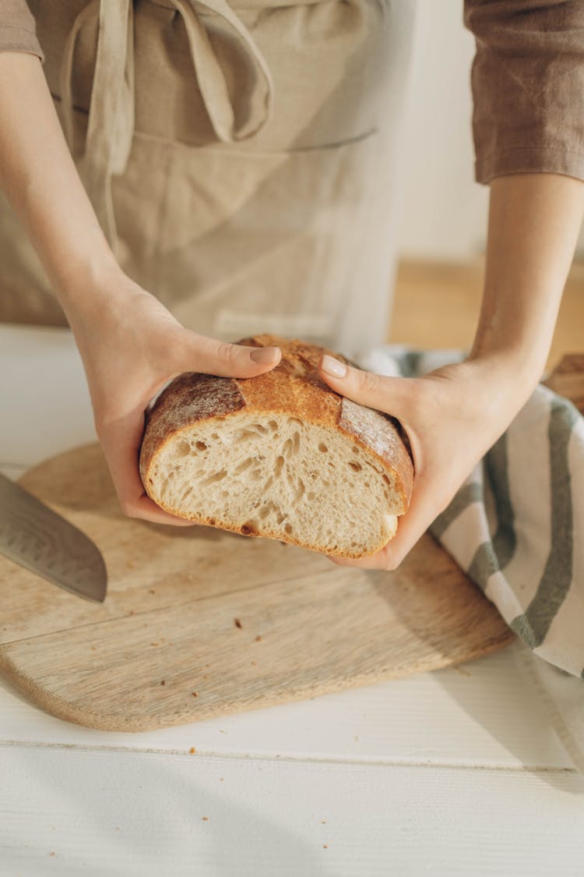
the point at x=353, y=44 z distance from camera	863 mm.
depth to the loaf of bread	741 mm.
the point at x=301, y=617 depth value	783 mm.
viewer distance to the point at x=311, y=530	763 mm.
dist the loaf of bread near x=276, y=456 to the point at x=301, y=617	114 mm.
